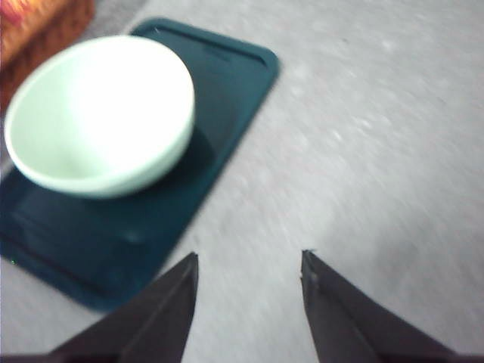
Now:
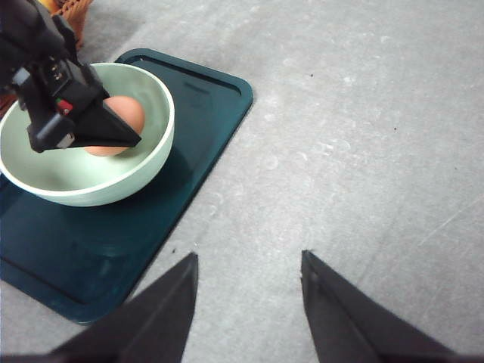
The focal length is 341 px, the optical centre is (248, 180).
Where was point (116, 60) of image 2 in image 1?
[129, 32]
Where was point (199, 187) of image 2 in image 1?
[221, 171]
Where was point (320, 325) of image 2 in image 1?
on the gripper
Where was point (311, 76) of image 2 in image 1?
[345, 41]
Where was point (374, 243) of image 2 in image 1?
[416, 233]
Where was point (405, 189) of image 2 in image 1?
[453, 170]
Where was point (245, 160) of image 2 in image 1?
[271, 140]
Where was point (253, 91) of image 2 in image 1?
[279, 62]
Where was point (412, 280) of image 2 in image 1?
[459, 274]
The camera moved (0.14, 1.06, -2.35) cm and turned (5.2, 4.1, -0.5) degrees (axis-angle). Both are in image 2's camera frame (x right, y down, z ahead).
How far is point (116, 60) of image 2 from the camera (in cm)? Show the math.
Match in image 1: (129, 32)
Lens distortion: small
With the camera's turn undone = (129, 32) rotated by (-5.2, -4.1, 0.5) degrees = (107, 63)
Disparity in x = 107 - 116 = -9 px, too small to triangulate
Depth by eye ≈ 38.2 cm
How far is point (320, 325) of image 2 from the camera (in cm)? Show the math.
Match in image 1: it moves with the camera, so can't triangulate
Depth by eye ≈ 10.0 cm
